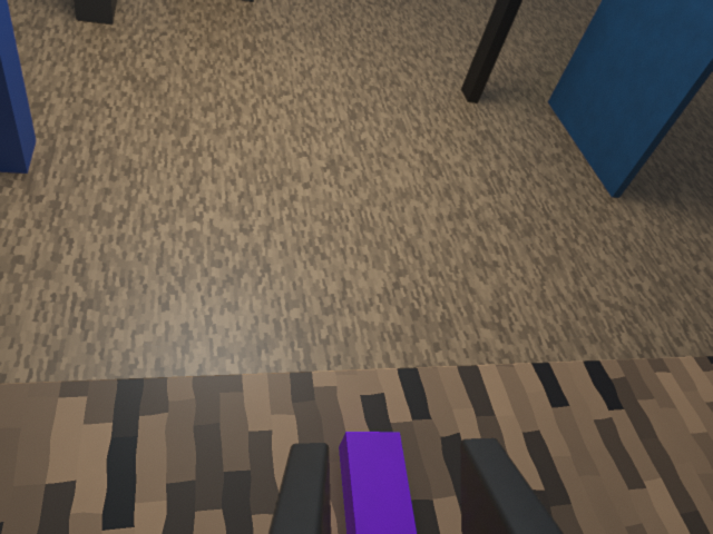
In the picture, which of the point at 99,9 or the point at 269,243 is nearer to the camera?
the point at 269,243

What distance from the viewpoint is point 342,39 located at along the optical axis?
8.039 feet

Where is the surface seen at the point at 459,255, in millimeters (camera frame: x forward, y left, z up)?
(1723, -303, 34)

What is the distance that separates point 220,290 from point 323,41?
1.389 metres

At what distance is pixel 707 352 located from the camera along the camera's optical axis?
1.688 meters

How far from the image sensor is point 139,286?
4.574 feet

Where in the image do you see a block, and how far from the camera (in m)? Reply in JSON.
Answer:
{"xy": [375, 484], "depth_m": 0.436}

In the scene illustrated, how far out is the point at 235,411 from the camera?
479mm

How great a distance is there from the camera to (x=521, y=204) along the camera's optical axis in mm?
1963

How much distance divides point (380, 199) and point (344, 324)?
1.668 feet

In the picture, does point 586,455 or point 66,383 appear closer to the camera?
point 66,383

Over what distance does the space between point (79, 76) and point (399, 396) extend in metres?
1.798

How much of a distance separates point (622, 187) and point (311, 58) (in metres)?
1.256

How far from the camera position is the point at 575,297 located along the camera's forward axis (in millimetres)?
1715

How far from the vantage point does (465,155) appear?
208.1 cm

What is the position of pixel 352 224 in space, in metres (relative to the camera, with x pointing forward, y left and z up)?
(1.708, 0.011, 0.125)

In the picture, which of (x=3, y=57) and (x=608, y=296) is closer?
(x=3, y=57)

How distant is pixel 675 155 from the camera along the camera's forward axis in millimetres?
2437
